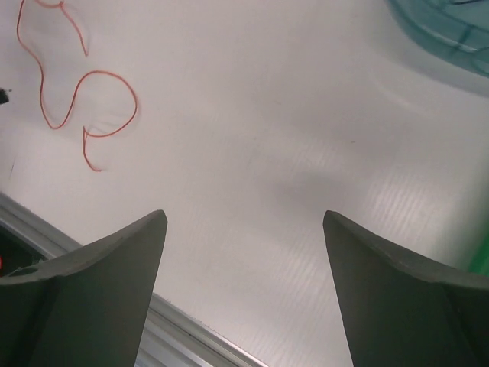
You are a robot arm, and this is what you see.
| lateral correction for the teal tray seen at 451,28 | Right by 0.13 meters |
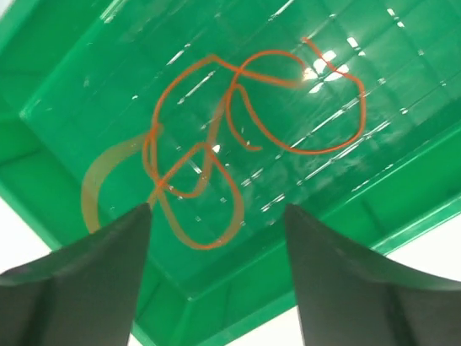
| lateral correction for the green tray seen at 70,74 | Left by 0.11 meters |
